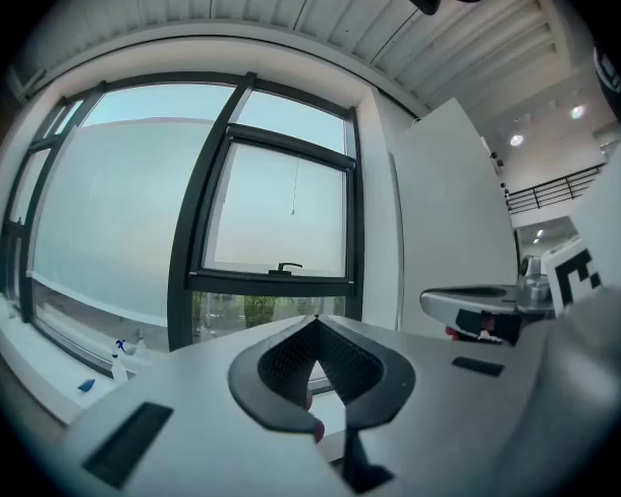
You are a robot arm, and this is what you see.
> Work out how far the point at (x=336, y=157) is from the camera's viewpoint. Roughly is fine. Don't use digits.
Ninety centimetres
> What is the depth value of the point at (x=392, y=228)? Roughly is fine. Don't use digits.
Sixty-seven centimetres
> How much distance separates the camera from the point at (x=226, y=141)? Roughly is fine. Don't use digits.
Sixty-seven centimetres
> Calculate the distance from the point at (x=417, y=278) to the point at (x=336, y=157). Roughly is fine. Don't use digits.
Eighty-four centimetres
